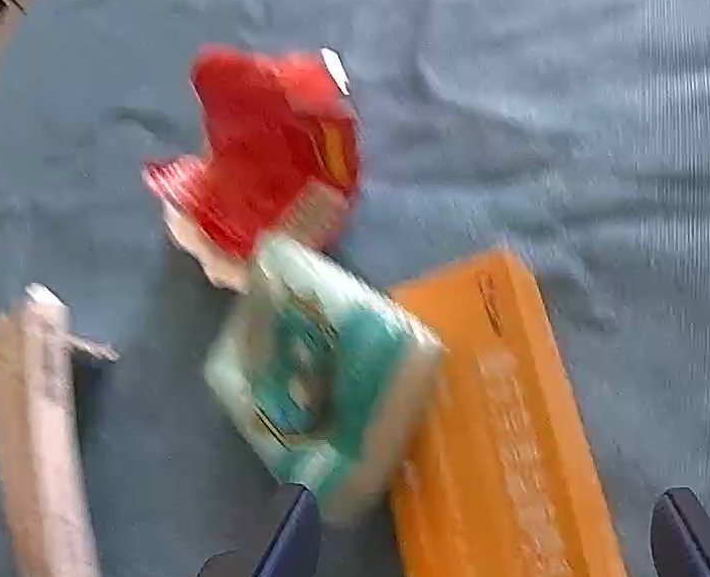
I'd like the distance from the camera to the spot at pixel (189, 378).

9.2 inches.

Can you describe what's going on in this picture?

Several items, some of them blurred, are on or above a wrinkled blue-grey cloth. A red packet, a teal and white package and an orange box are grouped near the middle, with a pale object at the left edge. Two dark gripper tips show at the bottom.

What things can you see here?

Red packet, teal and white package, orange box, pale object, cloth, gripper tips

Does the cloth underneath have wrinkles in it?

Yes, the cloth has visible wrinkles.

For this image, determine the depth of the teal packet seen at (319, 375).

6.1 inches.

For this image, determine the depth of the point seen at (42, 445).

7.9 inches.

